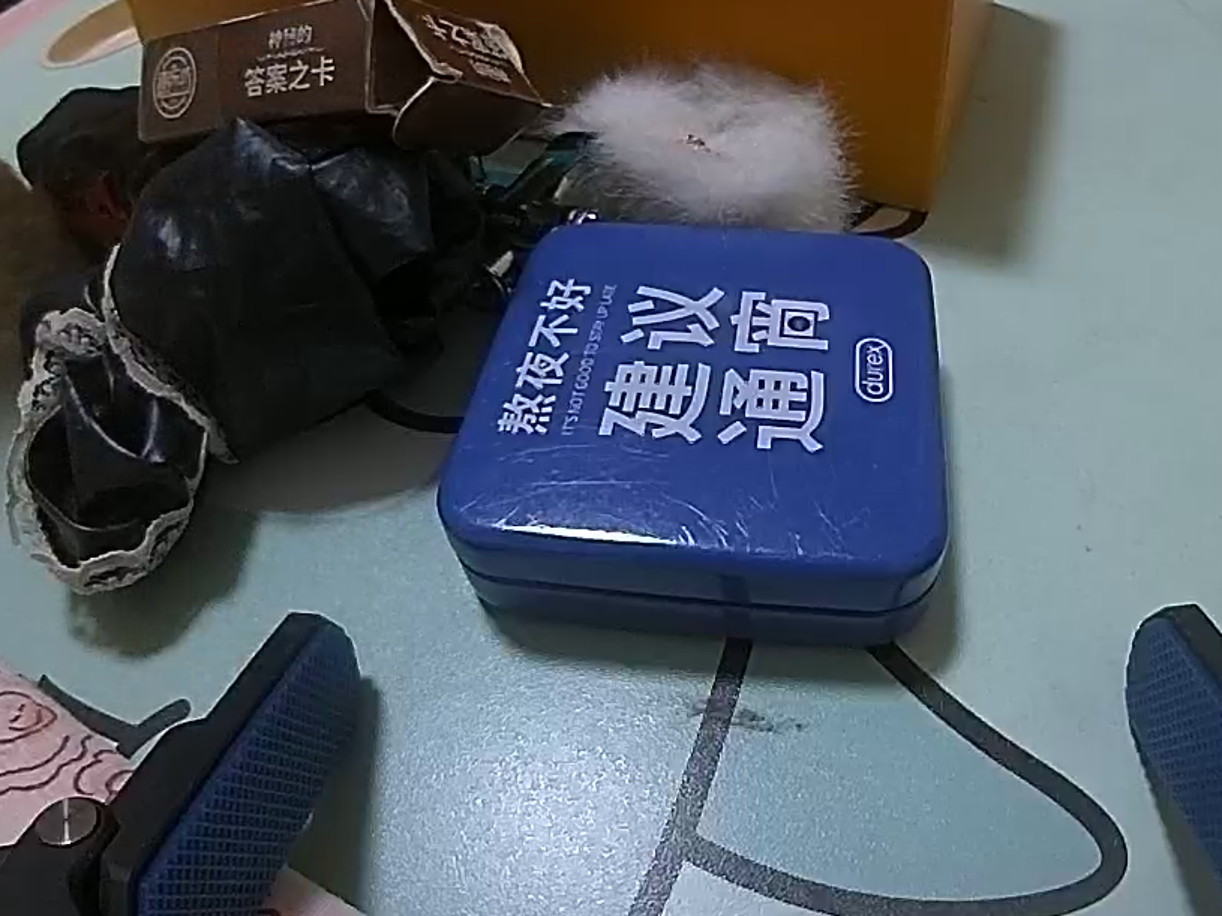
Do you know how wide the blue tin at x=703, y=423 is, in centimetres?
6.2 centimetres
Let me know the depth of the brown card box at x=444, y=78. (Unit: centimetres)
12.7 centimetres
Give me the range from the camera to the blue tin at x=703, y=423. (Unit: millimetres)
117 millimetres
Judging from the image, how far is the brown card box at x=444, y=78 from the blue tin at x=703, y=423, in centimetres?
6.4 centimetres
